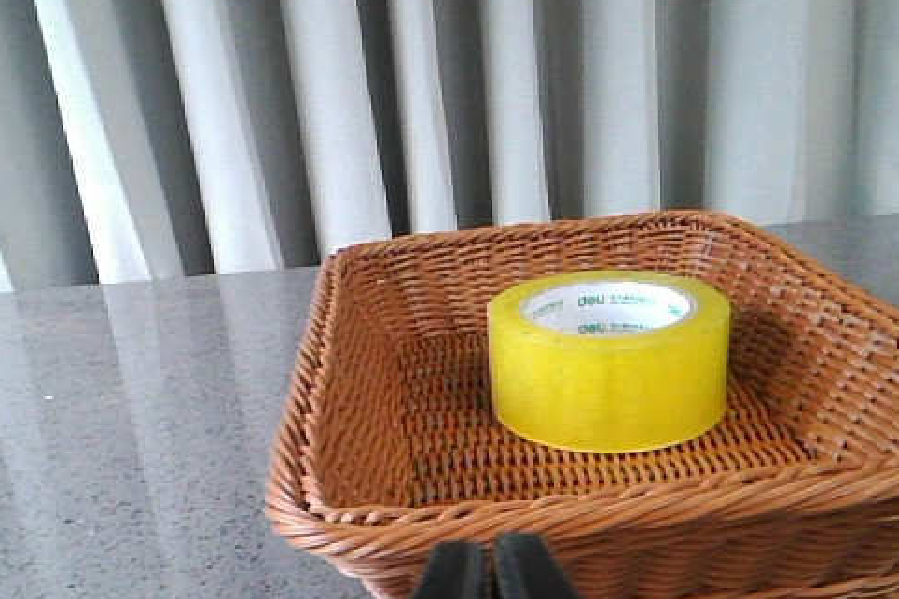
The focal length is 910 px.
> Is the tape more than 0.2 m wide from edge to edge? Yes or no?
no
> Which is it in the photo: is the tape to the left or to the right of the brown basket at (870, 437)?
left
